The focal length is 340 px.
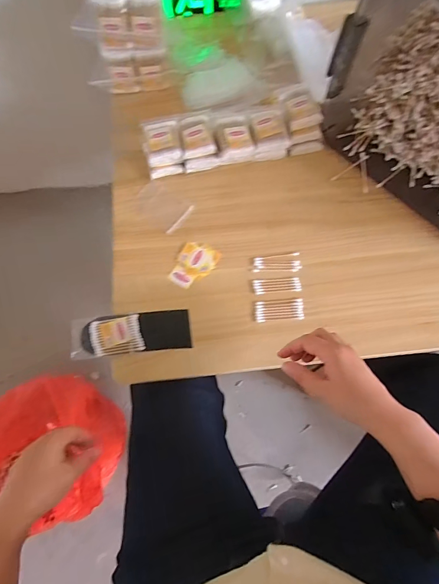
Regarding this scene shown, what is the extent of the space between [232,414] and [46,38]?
5.461 ft

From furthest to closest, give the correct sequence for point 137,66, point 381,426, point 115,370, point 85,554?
point 85,554 > point 137,66 > point 115,370 > point 381,426

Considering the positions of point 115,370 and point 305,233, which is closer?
point 115,370

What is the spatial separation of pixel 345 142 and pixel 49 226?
55.43 inches

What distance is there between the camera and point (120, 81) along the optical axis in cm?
67.8

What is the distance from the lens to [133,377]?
1.685 ft

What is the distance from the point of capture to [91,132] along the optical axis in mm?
1751

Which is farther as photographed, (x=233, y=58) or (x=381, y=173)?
(x=233, y=58)

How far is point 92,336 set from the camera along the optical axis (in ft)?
1.738

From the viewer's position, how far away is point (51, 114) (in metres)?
1.652

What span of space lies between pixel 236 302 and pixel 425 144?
16.04 inches

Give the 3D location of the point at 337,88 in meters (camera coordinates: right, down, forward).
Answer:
(0.197, -0.338, 0.596)

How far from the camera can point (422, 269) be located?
55.3 centimetres

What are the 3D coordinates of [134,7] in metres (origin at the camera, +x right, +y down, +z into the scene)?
(-0.139, -0.465, 0.600)

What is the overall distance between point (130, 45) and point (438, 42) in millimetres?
500

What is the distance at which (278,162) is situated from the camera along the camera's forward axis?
0.643 metres

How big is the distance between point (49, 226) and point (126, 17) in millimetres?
1199

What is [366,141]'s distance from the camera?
625mm

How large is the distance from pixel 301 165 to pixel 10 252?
52.57 inches

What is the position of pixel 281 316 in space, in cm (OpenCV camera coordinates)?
(9.6, 4.0, 52.9)

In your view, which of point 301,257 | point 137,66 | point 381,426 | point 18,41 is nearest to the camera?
point 381,426

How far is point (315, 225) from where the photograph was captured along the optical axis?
0.605m

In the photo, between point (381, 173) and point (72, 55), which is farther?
point (72, 55)
